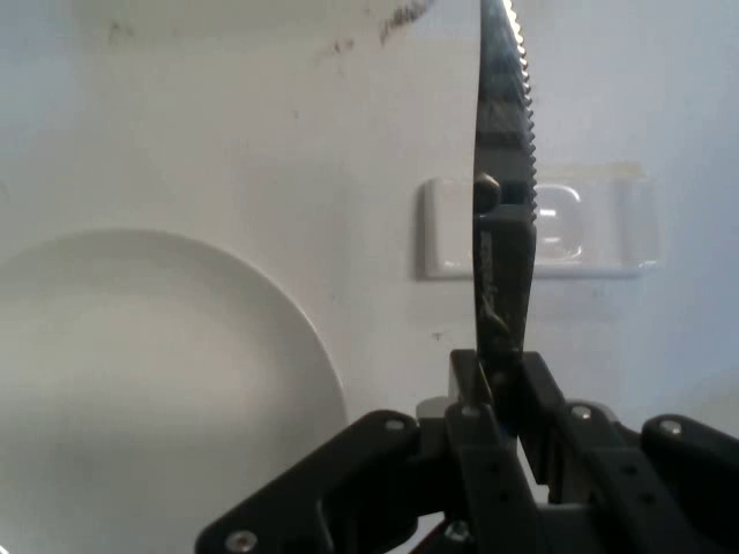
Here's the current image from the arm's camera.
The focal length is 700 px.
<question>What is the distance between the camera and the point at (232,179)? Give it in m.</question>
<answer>0.309 meters</answer>
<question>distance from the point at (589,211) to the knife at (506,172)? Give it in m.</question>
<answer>0.174 meters</answer>
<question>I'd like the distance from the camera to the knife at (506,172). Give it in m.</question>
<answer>0.160 meters</answer>
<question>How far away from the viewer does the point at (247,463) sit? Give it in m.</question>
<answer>0.304 meters</answer>
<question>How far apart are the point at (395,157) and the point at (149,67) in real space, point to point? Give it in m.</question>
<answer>0.114 meters</answer>
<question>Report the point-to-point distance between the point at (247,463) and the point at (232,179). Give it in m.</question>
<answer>0.125 meters</answer>
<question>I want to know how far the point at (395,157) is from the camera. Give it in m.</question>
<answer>0.316 meters</answer>
